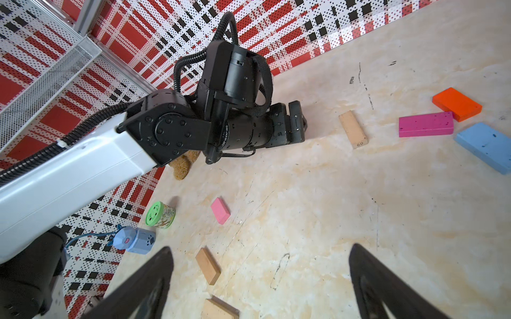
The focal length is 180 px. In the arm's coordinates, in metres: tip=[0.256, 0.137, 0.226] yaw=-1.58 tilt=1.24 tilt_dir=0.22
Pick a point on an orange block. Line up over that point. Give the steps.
Orange block: pixel (449, 100)
Spot straight below the gripper: (349, 295)
Error right in the image ≈ 0.212 m
Error up in the image ≈ 0.211 m
Image right, in the arm's axes = (cos(yaw), sin(yaw)) = (cos(-1.58), sin(-1.58)) = (-0.009, -1.000)
Image up, in the arm's axes = (-sin(yaw), cos(yaw)) = (1.000, -0.009)
Move = error right × image right + error up × image up = 0.212 × (-0.009, -1.000) + 0.211 × (1.000, -0.009) = (0.209, -0.214) m
New position = tip + move = (0.256, 0.137) + (0.209, -0.214) = (0.465, -0.077) m
Length of the move = √(0.209² + (-0.214)²) = 0.299 m
Lined up before moving (within 0.02 m)? 0.299 ≥ 0.02, so no
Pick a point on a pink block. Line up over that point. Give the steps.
Pink block: pixel (437, 123)
Spot straight below the gripper: (349, 295)
Error right in the image ≈ 0.181 m
Error up in the image ≈ 0.180 m
Image right, in the arm's axes = (cos(yaw), sin(yaw)) = (cos(-1.58), sin(-1.58)) = (-0.009, -1.000)
Image up, in the arm's axes = (-sin(yaw), cos(yaw)) = (1.000, -0.009)
Move = error right × image right + error up × image up = 0.181 × (-0.009, -1.000) + 0.180 × (1.000, -0.009) = (0.178, -0.183) m
New position = tip + move = (0.256, 0.137) + (0.178, -0.183) = (0.434, -0.046) m
Length of the move = √(0.178² + (-0.183)²) = 0.255 m
Lined up before moving (within 0.02 m)? 0.255 ≥ 0.02, so no
